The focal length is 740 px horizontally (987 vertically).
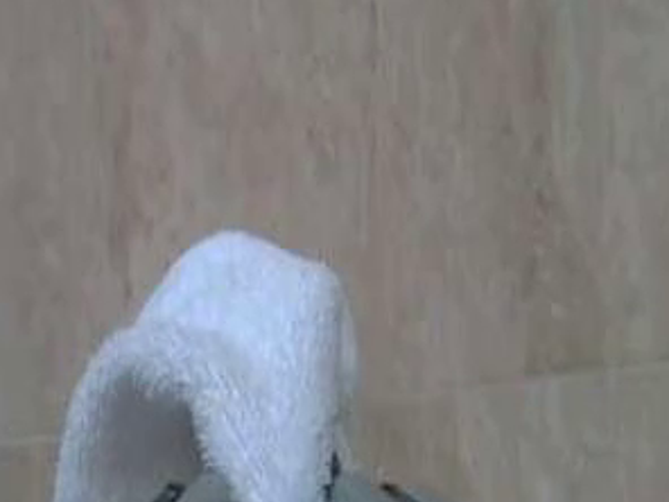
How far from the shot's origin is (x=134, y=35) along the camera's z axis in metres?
0.277

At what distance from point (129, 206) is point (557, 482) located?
0.646 ft

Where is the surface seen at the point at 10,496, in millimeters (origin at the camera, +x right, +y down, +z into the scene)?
(-135, 77, 290)

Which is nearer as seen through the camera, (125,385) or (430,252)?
(125,385)

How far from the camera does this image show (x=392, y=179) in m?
0.298

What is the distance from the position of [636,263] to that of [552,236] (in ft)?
0.117

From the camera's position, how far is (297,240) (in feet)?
0.969

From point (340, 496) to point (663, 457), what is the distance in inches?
8.24

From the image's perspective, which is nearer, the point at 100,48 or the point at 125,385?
the point at 125,385

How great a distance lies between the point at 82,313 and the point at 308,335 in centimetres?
13.4

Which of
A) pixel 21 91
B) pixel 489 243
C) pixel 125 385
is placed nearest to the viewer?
pixel 125 385

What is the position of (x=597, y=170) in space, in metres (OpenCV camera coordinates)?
(0.104, -0.024, 0.309)

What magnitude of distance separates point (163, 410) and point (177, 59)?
0.130 metres

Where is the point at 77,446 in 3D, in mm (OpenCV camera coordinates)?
(-69, 39, 190)

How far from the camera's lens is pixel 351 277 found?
0.985ft

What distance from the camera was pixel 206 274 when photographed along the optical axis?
0.682ft

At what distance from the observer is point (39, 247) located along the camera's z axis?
28.1 centimetres

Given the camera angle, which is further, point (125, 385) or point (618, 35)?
point (618, 35)

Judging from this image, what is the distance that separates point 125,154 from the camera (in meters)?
0.282

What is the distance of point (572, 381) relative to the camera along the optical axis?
318mm

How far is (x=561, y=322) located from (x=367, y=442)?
0.087 meters

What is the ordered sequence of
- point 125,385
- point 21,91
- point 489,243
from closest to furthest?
point 125,385
point 21,91
point 489,243

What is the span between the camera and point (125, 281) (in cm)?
28.7
